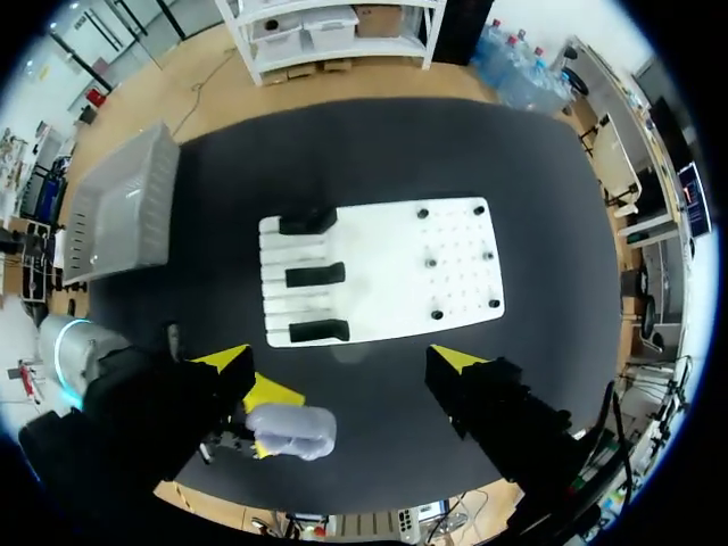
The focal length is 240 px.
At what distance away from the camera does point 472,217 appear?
27.5 cm

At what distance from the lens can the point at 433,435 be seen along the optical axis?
25.0 cm

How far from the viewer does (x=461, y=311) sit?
0.263 meters

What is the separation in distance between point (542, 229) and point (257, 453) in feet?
1.406

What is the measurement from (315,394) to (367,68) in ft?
5.652

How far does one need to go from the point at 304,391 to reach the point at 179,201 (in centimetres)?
33.3

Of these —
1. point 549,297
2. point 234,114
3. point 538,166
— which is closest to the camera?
point 549,297

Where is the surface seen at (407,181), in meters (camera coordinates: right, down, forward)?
(0.074, -0.107, 0.288)

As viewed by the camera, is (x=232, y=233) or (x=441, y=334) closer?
(x=441, y=334)

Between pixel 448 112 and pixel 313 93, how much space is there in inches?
48.43

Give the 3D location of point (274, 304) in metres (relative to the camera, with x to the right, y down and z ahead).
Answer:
(-0.087, 0.045, 0.268)

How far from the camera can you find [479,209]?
26.5 centimetres

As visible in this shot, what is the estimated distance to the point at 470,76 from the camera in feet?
3.791

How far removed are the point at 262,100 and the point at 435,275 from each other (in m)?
1.528

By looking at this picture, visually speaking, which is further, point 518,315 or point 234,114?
point 234,114

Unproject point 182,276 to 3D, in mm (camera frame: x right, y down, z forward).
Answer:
(-238, 16, 284)

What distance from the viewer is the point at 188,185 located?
0.302 m

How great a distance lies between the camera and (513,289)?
267 millimetres

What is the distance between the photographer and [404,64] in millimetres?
1182

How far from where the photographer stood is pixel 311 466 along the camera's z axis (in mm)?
248

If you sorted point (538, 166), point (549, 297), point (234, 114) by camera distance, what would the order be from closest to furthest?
1. point (549, 297)
2. point (538, 166)
3. point (234, 114)

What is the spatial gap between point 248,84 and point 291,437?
186.1 centimetres

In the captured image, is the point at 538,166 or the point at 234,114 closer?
the point at 538,166
